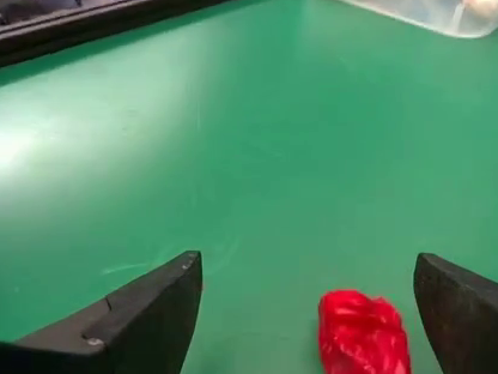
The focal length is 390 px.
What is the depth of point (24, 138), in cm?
20.7
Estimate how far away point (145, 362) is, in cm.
8.0
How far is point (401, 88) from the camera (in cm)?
25.3
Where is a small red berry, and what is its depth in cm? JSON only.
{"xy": [365, 348], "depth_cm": 10.8}
